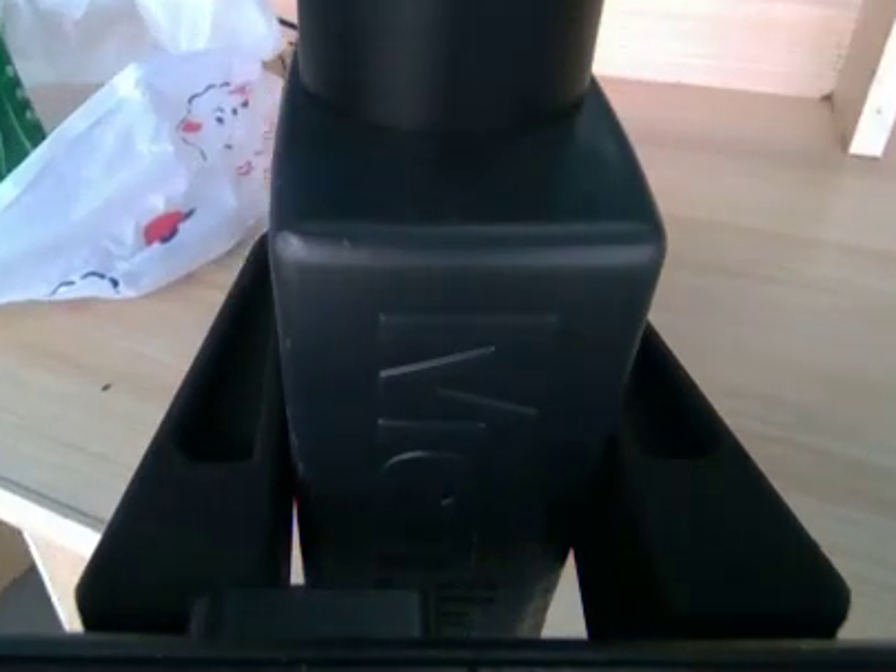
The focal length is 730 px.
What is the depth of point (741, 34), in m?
0.535
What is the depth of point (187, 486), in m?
0.076
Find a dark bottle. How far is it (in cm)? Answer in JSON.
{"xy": [471, 238], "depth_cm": 6.4}
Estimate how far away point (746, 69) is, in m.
0.547
